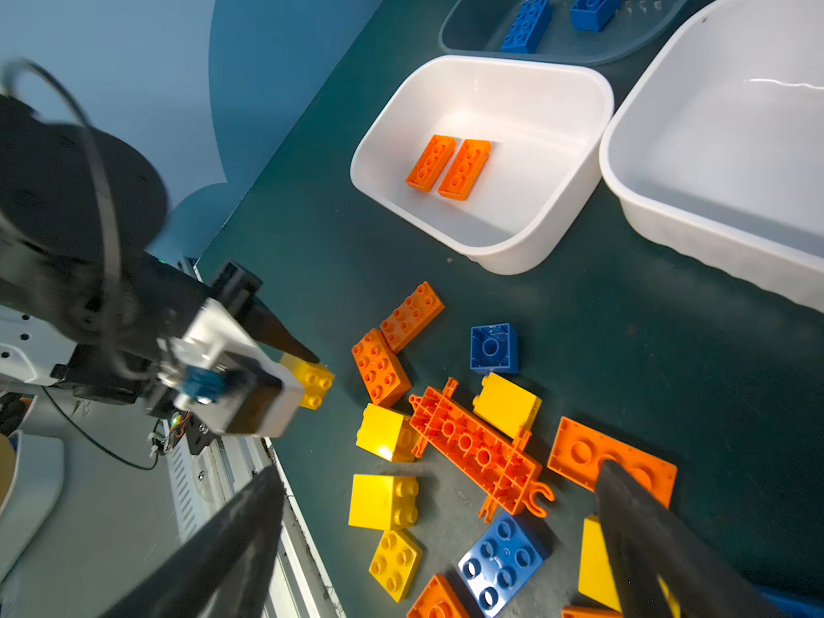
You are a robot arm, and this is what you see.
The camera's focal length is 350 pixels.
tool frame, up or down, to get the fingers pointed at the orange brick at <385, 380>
down
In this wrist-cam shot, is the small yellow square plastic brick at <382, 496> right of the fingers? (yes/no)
no
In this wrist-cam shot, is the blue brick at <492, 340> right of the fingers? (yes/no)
yes
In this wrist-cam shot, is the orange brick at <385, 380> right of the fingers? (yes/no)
no
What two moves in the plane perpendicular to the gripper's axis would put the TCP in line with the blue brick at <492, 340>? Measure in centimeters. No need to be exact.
right: 5 centimeters, down: 7 centimeters
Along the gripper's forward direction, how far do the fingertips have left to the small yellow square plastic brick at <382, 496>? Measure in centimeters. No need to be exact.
~10 centimeters
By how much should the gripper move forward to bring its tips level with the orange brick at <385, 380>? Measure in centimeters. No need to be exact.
~18 centimeters
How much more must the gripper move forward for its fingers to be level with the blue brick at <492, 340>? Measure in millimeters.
~158 millimeters
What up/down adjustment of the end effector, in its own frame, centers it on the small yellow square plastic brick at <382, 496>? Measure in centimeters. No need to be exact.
down: 16 centimeters
